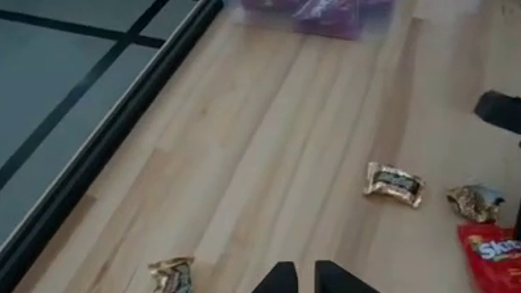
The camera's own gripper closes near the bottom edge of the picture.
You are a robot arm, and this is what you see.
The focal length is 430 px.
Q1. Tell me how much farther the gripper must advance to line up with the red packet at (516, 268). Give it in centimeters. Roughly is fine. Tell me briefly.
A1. Around 19cm forward.

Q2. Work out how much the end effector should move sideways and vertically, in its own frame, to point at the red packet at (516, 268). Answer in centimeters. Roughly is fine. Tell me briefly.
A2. Shift 19cm right and 10cm down.

